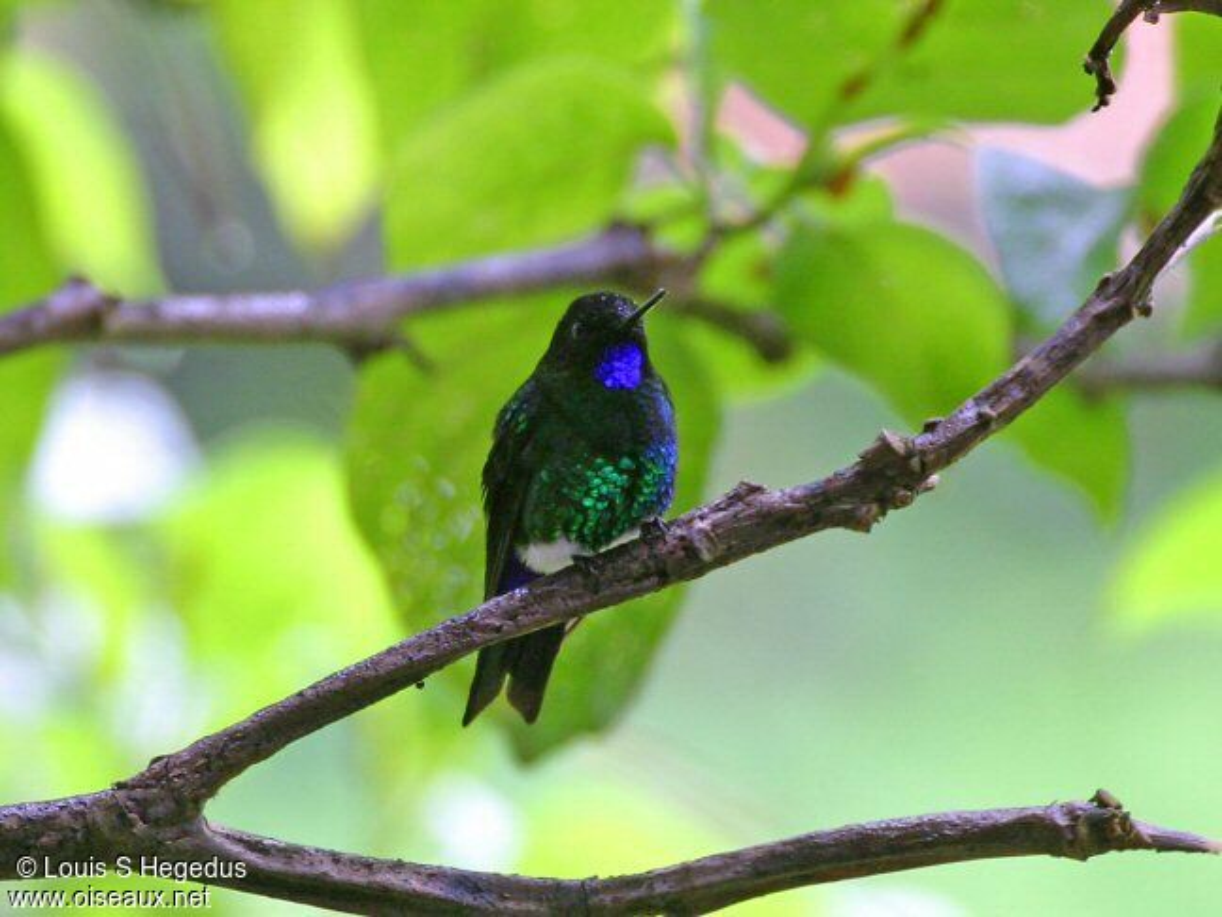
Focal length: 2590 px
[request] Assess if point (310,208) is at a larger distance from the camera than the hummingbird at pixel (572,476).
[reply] yes
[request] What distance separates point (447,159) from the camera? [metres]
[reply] ~0.595 metres
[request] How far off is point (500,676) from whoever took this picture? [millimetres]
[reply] ~448 millimetres
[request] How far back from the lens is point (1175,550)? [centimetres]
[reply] ~63.1 centimetres
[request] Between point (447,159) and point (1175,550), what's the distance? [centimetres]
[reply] ~20.1 centimetres
